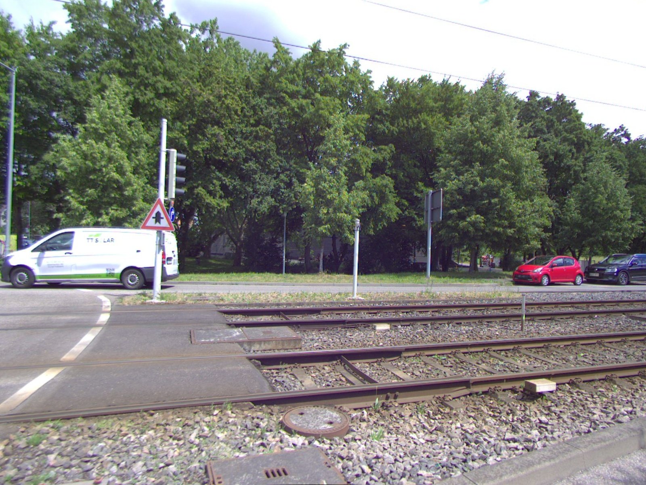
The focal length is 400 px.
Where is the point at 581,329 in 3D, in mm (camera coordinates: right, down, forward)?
(4781, 1539, 7381)

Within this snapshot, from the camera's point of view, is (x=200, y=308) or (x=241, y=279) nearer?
(x=200, y=308)

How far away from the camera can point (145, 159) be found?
20.0 metres

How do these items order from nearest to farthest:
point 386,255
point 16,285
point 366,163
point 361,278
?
point 16,285 < point 361,278 < point 366,163 < point 386,255

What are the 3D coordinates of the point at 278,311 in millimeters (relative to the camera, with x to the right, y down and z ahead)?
(-986, 1470, 8864)

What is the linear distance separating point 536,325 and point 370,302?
3628 millimetres

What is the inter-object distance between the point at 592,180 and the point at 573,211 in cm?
207

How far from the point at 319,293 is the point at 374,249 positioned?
65.0 feet

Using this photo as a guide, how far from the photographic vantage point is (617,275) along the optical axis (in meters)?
21.1

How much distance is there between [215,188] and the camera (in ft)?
70.9

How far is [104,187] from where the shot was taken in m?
18.7

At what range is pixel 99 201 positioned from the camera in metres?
17.3

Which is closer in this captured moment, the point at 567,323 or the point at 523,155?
the point at 567,323

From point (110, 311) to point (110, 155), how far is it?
38.4ft

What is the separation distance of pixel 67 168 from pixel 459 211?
62.0 feet

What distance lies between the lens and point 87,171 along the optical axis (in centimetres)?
1677

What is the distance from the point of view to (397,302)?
10092 millimetres

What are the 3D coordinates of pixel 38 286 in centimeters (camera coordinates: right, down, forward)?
(-785, 116, 1090)

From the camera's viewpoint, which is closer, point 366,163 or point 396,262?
point 366,163

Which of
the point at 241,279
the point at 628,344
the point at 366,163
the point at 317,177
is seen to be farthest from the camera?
the point at 366,163

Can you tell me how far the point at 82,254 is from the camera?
1203 centimetres

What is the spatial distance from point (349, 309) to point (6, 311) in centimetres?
671

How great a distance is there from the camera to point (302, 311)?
8995mm
